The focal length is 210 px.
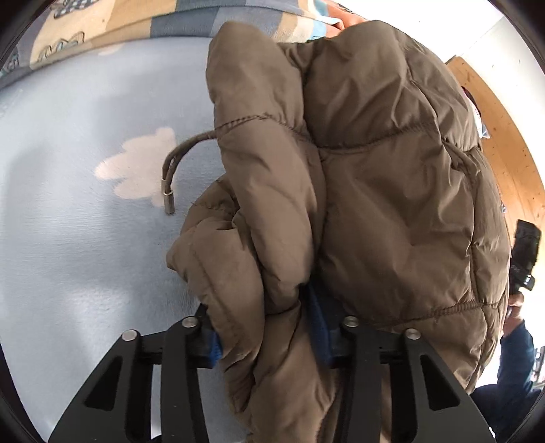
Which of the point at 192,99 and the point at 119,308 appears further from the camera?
the point at 192,99

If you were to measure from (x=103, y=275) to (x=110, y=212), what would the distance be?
0.05 metres

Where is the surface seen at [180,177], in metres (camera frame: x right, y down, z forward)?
(-0.074, -0.041, 0.158)

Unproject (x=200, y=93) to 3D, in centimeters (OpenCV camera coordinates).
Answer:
(-8.0, -15.3, 19.3)

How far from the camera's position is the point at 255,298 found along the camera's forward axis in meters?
0.08

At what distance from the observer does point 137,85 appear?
6.55 inches

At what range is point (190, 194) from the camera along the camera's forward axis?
15.7 cm

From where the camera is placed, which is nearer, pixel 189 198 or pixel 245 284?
pixel 245 284

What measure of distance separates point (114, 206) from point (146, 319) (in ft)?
0.29

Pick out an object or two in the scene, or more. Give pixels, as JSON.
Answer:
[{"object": "wooden floor", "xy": [511, 153]}, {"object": "brown quilted puffer jacket", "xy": [392, 177]}, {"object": "light blue blanket", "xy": [85, 273]}]

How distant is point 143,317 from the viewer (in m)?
0.12

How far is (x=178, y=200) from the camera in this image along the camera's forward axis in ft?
0.50

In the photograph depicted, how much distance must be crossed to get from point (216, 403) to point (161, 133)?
22.9 cm

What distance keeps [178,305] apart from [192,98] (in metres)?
0.20

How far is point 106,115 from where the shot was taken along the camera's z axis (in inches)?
5.66

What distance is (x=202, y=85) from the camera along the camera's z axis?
19.9 cm

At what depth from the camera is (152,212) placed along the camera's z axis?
0.461 feet

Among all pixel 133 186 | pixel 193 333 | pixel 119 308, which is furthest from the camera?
pixel 133 186
